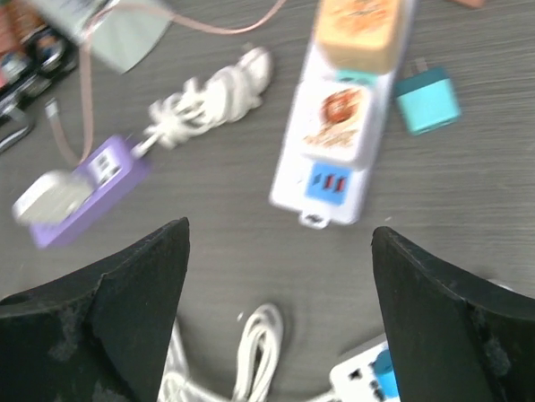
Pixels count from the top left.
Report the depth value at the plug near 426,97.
31.6 cm.
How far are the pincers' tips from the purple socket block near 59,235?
38.7 cm.
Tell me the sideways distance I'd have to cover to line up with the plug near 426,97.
Right 11.6 cm.
